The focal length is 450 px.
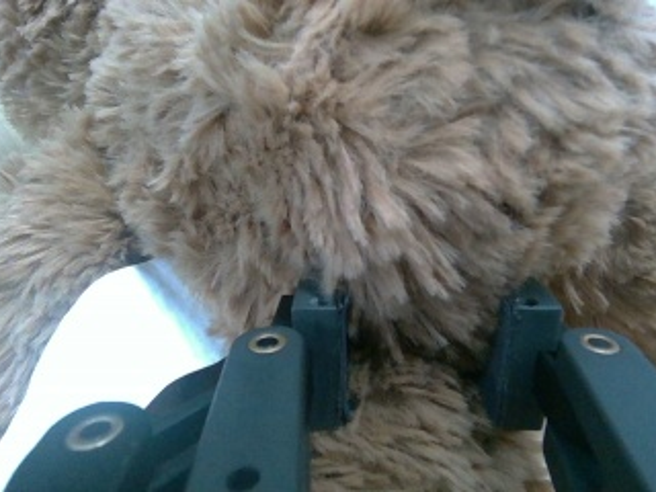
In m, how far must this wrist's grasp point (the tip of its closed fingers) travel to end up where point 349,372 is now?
0.036

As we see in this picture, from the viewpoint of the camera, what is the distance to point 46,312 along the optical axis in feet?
0.369

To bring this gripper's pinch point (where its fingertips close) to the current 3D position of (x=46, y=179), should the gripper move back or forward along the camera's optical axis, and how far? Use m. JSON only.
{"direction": "forward", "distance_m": 0.029}

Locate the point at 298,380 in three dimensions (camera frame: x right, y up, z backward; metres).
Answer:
(-0.004, -0.019, -0.063)

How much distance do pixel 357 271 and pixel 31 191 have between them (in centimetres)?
11.1

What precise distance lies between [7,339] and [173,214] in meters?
0.053

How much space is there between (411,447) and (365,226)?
4.0 centimetres

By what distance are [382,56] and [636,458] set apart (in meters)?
0.069

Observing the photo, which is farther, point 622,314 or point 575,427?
point 622,314

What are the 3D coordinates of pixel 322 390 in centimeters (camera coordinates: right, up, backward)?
(-0.1, -2.5, -7.7)

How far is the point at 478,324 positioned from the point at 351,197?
1.31 inches

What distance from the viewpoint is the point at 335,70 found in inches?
3.06

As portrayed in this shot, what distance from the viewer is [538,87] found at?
0.074m

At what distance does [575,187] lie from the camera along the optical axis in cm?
7.5

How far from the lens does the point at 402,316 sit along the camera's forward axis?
81 millimetres

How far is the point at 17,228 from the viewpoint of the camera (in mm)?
129

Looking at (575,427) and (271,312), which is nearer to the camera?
(575,427)

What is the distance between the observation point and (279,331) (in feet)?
0.240

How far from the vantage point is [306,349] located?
2.85 inches

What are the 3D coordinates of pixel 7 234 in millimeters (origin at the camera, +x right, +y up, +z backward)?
(-87, 3, -130)

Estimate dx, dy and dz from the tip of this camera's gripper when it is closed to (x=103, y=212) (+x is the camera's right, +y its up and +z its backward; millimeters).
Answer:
(-80, 16, -17)

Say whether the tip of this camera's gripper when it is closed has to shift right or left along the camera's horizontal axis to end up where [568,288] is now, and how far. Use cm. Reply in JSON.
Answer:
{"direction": "right", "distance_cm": 2.9}

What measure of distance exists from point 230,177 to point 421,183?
37 millimetres

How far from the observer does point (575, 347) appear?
0.067 metres
